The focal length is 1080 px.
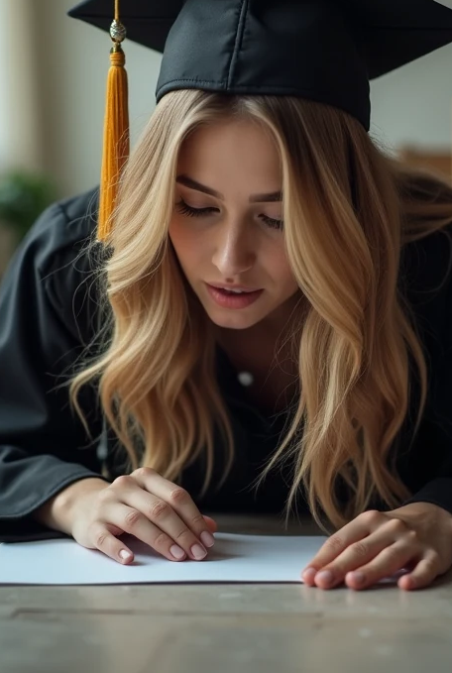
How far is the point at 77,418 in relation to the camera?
5.59ft

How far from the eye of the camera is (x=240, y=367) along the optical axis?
166cm

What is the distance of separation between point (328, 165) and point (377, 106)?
494 centimetres

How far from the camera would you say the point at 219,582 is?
49.9 inches

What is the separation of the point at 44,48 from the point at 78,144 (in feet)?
1.83

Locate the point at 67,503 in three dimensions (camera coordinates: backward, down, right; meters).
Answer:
(-1.44, 0.22, -0.21)

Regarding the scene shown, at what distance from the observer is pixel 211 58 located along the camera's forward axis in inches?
52.1

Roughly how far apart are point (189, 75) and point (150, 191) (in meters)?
0.15

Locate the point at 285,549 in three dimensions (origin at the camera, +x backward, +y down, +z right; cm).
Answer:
(-142, 28, 8)

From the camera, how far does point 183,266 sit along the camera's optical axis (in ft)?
4.59

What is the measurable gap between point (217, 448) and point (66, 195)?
4597mm

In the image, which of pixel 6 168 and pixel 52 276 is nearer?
pixel 52 276

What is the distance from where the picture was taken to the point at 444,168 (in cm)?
439

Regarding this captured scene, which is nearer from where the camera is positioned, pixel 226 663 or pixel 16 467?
pixel 226 663

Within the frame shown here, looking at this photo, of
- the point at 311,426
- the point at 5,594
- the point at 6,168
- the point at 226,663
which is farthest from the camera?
the point at 6,168

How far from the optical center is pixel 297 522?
1642mm

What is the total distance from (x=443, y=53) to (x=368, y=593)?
17.1 ft

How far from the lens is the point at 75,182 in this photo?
6032 millimetres

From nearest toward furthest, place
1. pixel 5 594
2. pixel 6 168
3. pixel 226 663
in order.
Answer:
pixel 226 663 → pixel 5 594 → pixel 6 168

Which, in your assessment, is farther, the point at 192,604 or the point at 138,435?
the point at 138,435

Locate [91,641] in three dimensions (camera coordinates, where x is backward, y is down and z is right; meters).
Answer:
(-1.08, 0.30, -0.13)

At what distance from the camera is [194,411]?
1.59 m

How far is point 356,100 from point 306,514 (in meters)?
0.67
